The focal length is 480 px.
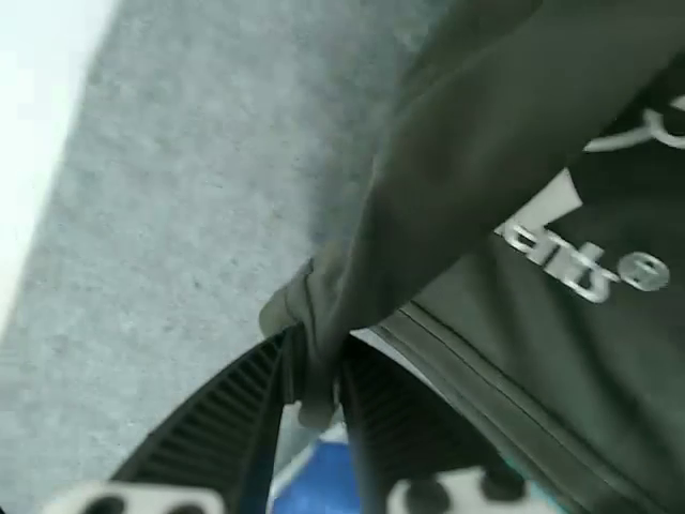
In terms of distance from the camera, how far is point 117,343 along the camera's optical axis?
0.315m

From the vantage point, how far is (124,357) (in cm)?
31.4

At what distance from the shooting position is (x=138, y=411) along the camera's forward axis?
0.319 meters

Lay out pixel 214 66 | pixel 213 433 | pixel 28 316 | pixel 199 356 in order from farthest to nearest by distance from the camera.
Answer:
pixel 28 316
pixel 199 356
pixel 214 66
pixel 213 433

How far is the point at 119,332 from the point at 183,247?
83mm

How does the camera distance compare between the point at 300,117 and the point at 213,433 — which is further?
the point at 300,117

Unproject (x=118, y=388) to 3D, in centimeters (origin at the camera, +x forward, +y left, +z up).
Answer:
(32.3, 14.8, -8.6)

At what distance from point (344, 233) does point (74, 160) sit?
0.612ft

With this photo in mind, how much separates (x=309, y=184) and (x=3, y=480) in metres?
0.395

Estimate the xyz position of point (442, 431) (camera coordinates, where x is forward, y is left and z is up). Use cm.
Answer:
(9.1, -1.9, -3.2)

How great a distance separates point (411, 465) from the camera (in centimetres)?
8.4

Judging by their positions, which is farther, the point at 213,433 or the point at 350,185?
the point at 350,185

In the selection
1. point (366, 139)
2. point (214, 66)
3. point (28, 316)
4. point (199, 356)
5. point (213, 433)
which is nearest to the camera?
point (213, 433)

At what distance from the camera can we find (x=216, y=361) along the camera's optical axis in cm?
28.1

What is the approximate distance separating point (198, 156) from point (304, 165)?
0.213ft

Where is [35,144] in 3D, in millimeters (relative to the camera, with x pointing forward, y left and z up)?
(306, 193, 72)

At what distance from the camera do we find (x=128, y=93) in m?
0.271

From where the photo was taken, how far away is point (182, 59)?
252 mm

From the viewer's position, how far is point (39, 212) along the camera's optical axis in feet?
1.058

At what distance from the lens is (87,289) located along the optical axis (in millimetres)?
317

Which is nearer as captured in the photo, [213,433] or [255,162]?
[213,433]

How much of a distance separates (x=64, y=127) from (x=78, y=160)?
0.021m

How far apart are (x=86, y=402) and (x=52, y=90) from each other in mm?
207
